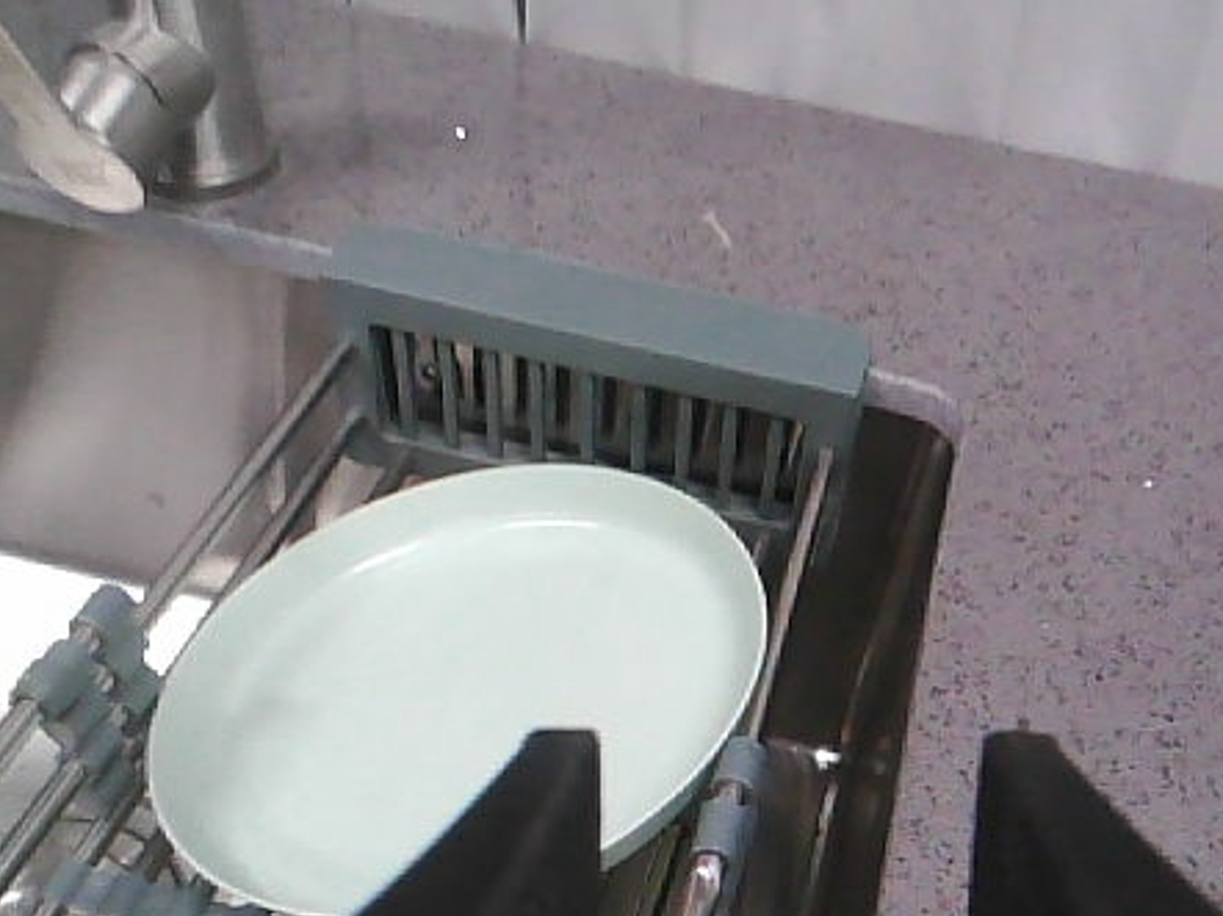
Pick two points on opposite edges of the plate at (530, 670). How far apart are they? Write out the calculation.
Physical span ≈ 17.8 cm
Edge pixels: (150, 748), (766, 622)
Apparent span = sqrt((766 - 150)^2 + (748 - 622)^2) = 629 px
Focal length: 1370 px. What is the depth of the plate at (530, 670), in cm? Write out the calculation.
Distance from the camera = focal length * physical span / apparent span = 1370 * 17.8 / 629 = 38.8 cm
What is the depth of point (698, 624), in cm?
43.6
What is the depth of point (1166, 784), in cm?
36.2
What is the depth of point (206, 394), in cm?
52.3
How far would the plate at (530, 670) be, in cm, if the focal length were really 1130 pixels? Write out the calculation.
Distance from the camera = focal length * physical span / apparent span = 1130 * 17.8 / 629 = 32.0 cm
